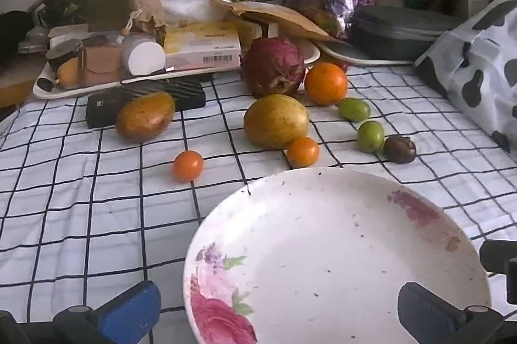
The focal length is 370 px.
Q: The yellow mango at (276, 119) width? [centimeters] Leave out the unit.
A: 6.4
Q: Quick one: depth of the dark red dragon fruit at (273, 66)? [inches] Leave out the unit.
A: 16.0
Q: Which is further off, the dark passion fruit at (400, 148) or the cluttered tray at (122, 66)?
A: cluttered tray
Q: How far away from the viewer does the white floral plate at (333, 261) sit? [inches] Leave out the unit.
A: 10.5
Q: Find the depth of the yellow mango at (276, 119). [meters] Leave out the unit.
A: 0.343
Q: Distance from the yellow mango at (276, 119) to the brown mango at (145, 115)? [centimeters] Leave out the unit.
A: 13.4
